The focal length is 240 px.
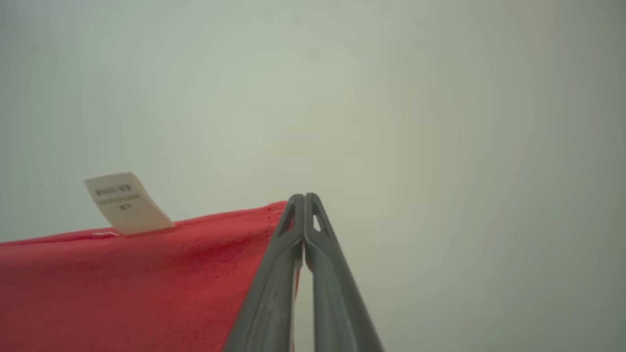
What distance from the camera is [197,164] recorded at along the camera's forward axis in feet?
1.799

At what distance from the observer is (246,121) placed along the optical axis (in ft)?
1.757

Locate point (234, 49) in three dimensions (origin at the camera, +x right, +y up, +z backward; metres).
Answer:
(-0.181, 0.330, -0.532)

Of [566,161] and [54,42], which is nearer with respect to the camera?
[566,161]

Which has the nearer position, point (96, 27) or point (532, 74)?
point (532, 74)

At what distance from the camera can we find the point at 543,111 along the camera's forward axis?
0.462 metres

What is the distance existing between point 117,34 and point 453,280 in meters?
0.956

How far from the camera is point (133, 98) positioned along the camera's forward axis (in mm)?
551

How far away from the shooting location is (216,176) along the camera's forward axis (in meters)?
0.547

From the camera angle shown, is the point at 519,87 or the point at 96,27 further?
the point at 96,27

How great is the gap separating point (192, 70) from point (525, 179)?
75.8 cm

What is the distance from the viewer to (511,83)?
467 millimetres

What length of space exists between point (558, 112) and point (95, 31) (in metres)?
1.049

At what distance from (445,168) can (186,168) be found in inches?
22.59

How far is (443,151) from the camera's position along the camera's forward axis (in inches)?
19.48

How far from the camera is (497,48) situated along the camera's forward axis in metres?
0.463

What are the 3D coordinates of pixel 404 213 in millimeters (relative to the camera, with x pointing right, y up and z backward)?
(194, -39, -511)

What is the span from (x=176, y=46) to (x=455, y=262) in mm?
792

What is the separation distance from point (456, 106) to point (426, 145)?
98 mm

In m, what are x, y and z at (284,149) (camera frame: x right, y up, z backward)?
(-0.066, 0.103, -0.533)

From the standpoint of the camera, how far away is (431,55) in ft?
1.591
